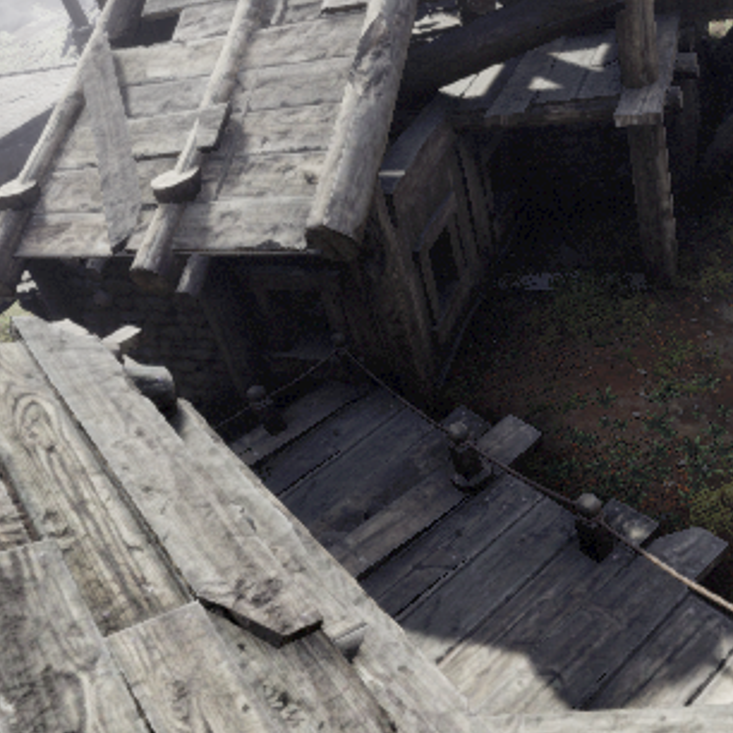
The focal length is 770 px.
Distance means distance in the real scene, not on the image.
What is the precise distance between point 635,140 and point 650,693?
19.1 ft

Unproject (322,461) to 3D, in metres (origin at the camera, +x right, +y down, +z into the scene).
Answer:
(-0.46, 0.99, 8.70)

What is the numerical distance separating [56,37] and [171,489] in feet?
124

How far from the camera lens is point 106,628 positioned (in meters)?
2.98

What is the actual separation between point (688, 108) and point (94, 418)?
9.41 metres

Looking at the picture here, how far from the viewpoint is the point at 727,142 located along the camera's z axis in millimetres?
10311

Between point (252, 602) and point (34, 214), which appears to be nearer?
point (252, 602)

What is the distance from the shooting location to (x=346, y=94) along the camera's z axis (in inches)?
296

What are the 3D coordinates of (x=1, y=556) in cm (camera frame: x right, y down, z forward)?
(-129, 65, 295)

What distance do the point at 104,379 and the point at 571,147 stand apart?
9.00 m

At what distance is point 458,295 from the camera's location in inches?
385

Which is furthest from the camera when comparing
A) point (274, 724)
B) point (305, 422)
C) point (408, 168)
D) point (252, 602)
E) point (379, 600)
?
point (305, 422)

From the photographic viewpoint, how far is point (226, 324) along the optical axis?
9.29 meters

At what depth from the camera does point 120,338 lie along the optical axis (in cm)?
636

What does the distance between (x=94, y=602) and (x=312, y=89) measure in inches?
255

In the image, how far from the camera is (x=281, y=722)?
112 inches

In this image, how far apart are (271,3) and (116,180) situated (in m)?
2.90

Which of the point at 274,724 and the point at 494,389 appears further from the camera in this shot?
the point at 494,389

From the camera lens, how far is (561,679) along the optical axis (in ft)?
19.6

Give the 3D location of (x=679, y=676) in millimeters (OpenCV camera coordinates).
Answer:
(2315, 2241, 5773)

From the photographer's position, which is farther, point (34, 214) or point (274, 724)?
point (34, 214)

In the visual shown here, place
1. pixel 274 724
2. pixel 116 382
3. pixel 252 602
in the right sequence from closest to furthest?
pixel 274 724
pixel 252 602
pixel 116 382

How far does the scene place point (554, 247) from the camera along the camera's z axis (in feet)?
36.2
